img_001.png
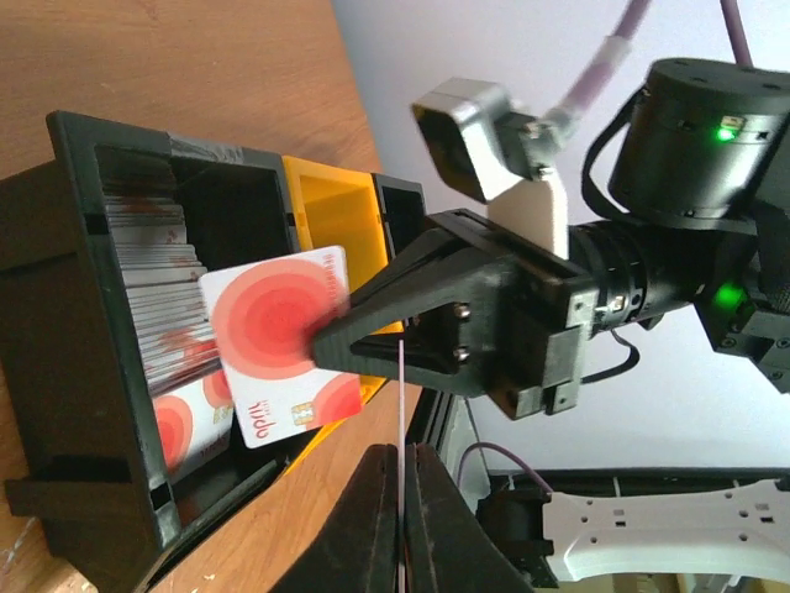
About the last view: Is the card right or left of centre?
Left

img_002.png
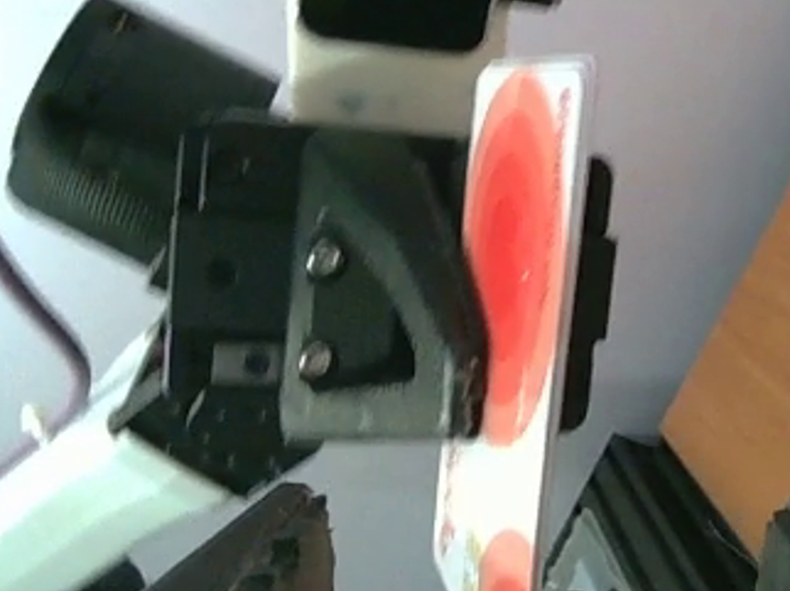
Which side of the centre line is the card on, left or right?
Right

